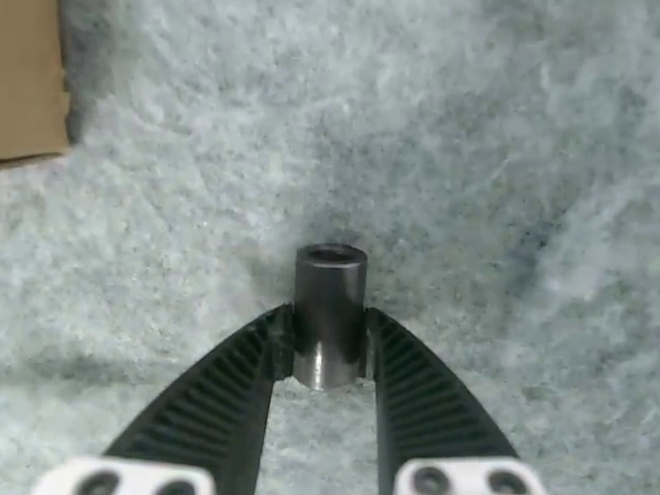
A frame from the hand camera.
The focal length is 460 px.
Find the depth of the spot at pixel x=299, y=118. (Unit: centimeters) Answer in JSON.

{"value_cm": 11.7}

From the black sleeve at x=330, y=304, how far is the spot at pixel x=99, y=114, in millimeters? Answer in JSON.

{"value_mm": 76}

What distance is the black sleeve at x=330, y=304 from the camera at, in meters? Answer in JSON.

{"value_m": 0.112}

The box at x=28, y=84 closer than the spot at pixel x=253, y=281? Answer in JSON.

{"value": true}

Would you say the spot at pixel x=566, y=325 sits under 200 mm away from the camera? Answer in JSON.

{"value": true}

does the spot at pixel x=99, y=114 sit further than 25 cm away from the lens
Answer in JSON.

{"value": false}

